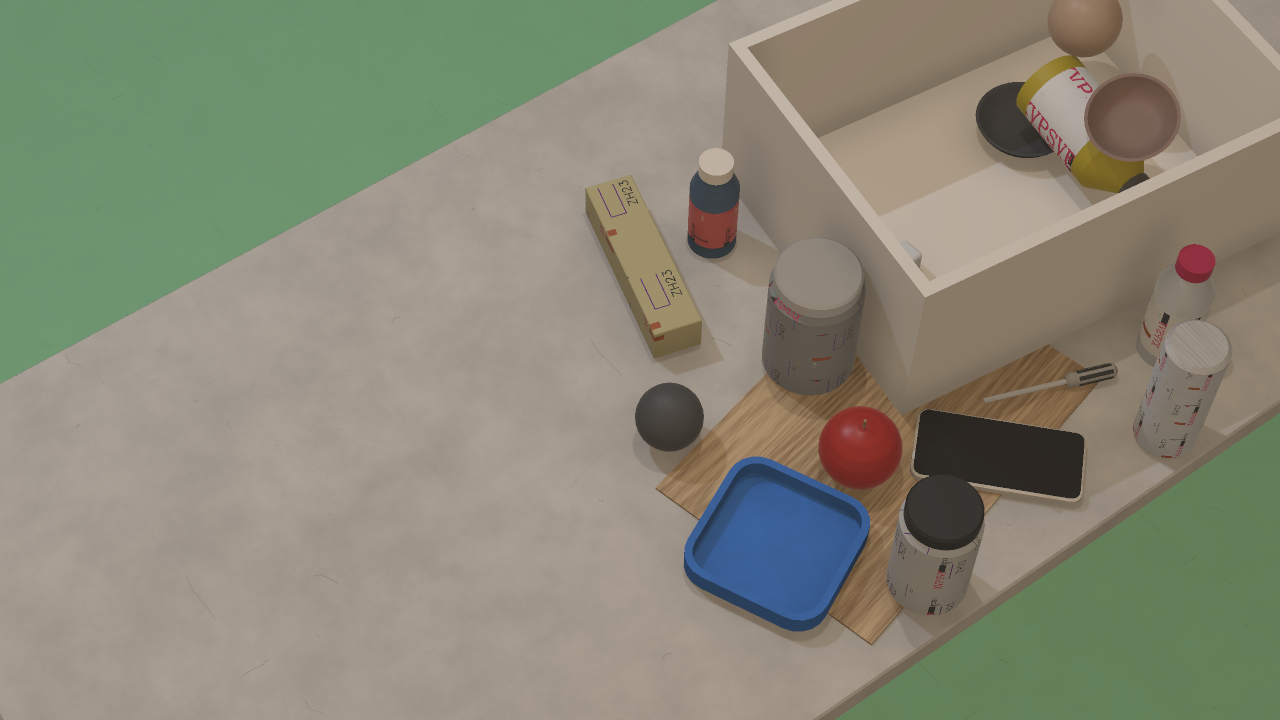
the depth at the tray at 776,543?
a. 1.7 m
b. 0.8 m
c. 0.4 m
a. 1.7 m
the depth at the bowl at 1132,117?
a. 1.9 m
b. 1.1 m
c. 0.7 m
d. 0.4 m
a. 1.9 m
the depth at the bottle at 1065,125?
a. 1.9 m
b. 1.0 m
a. 1.9 m
the depth at the jar at 935,545?
a. 5.0 m
b. 2.8 m
c. 1.6 m
d. 8.8 m
c. 1.6 m
the depth at the point at 703,576?
a. 3.1 m
b. 1.7 m
b. 1.7 m
the depth at the point at 218,488?
a. 0.8 m
b. 1.8 m
b. 1.8 m
Tell me how far into the scene the point at 967,319 sits, measured from the camera.
a. 1.7 m
b. 1.2 m
a. 1.7 m
Range to the point at 359,5?
a. 8.2 m
b. 3.0 m
c. 5.0 m
b. 3.0 m
